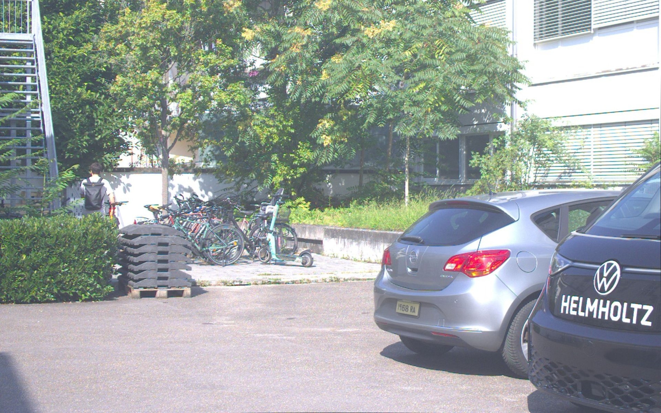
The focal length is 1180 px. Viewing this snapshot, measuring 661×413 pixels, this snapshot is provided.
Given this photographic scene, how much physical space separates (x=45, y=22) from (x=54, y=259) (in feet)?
38.2

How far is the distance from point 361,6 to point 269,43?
2208mm

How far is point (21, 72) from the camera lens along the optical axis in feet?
89.9

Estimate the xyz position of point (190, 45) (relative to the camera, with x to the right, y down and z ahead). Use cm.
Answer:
(-304, -343, 2601)

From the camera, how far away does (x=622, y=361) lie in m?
6.72

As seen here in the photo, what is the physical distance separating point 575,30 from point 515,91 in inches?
150

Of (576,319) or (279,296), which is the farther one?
(279,296)

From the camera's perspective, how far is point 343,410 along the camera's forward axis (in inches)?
316

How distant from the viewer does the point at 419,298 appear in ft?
31.1

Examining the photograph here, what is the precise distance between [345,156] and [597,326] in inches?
702

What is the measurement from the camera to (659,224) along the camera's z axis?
7.32 metres

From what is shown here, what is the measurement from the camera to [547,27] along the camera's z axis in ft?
85.3

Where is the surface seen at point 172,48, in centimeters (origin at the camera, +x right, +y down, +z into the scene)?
(-326, -320, 2466)

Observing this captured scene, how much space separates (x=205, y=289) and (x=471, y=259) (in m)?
8.85

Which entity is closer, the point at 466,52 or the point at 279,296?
the point at 279,296

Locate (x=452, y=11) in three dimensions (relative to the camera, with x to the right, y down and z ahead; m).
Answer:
(2.43, -3.71, 23.05)

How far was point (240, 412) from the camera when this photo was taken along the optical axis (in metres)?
7.88

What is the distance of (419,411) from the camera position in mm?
8006

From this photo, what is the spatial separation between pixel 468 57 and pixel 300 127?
13.6 feet

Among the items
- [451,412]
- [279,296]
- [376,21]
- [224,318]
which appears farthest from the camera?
[376,21]

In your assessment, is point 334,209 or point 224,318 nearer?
point 224,318

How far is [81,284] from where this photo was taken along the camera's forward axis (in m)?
15.2

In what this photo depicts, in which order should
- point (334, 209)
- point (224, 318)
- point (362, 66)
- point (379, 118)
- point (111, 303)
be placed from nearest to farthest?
point (224, 318), point (111, 303), point (362, 66), point (379, 118), point (334, 209)
